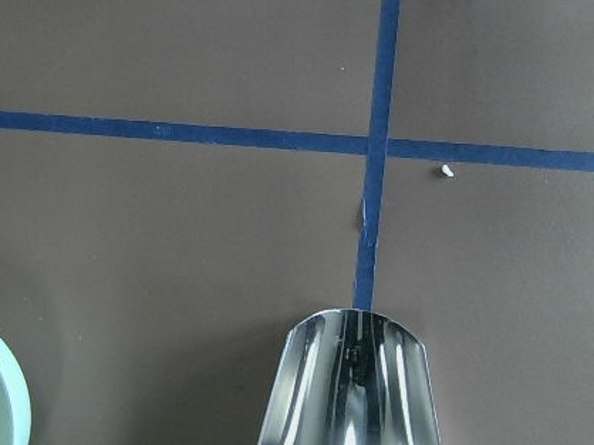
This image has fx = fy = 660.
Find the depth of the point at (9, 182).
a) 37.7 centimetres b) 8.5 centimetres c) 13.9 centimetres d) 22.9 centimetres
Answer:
a) 37.7 centimetres
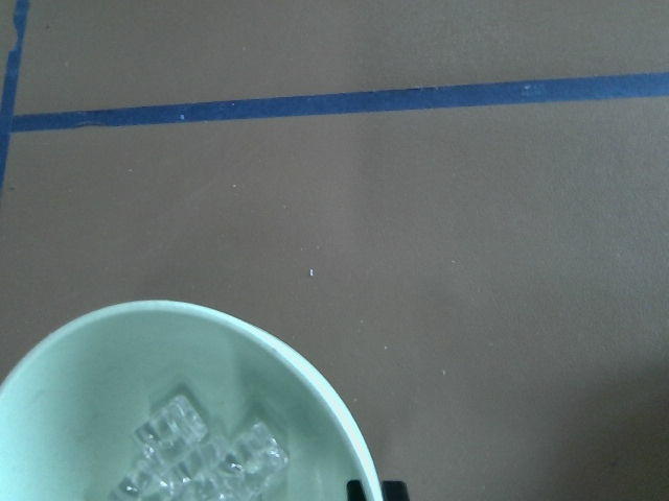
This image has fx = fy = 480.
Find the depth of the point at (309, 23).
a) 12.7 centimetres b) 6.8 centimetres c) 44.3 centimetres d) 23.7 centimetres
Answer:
d) 23.7 centimetres
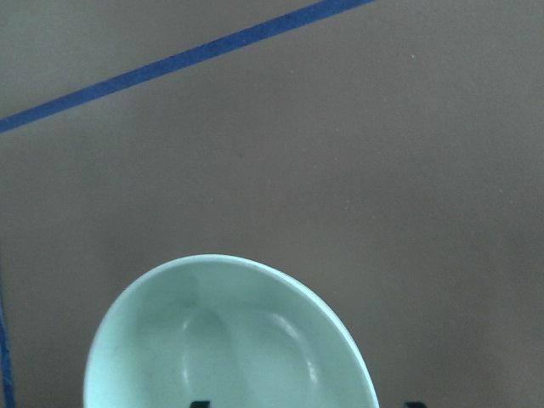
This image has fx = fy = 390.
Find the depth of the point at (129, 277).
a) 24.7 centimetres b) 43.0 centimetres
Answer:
a) 24.7 centimetres
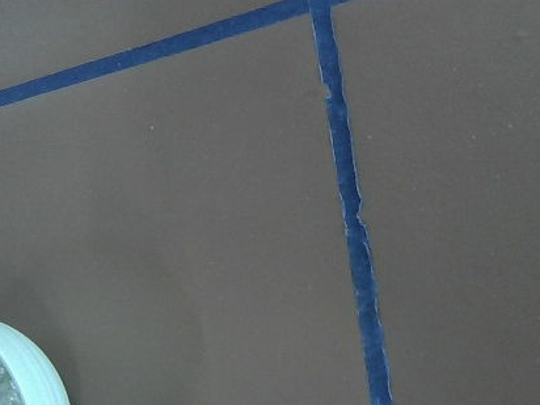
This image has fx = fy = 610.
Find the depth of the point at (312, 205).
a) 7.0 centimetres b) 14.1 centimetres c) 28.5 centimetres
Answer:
c) 28.5 centimetres
